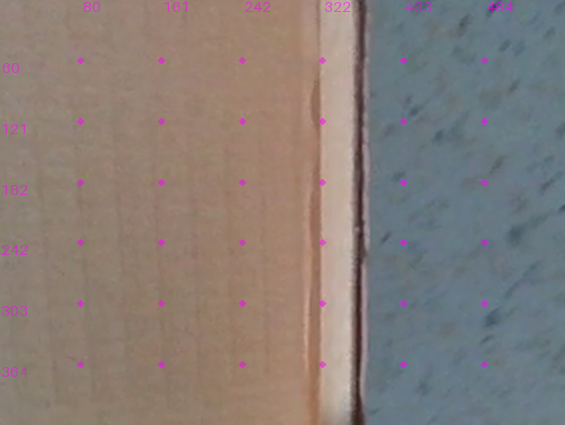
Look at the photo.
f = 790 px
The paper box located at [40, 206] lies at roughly 4.3 inches from the camera.
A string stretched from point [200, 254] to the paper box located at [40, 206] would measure 1.0 inches.
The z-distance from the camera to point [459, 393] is 6.1 inches.
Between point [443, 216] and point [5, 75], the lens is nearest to point [5, 75].
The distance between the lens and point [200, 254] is 4.8 inches.
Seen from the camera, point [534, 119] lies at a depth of 6.0 inches.
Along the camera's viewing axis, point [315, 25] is 5.0 inches out.
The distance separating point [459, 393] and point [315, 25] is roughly 3.0 inches.
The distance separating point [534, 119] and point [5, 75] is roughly 3.8 inches.
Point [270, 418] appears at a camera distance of 5.2 inches.
